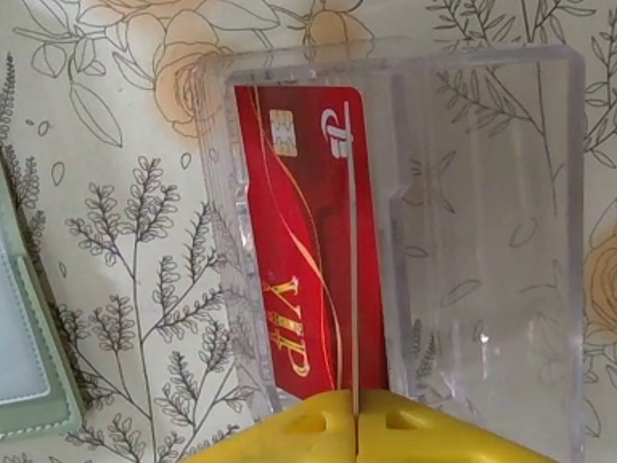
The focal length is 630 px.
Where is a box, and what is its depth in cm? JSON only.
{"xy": [368, 213], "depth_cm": 13.1}
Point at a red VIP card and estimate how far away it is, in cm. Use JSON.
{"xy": [301, 150], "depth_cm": 14.1}
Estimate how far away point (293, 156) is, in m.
0.14
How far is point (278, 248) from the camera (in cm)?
15.7
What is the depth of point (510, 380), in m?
0.20
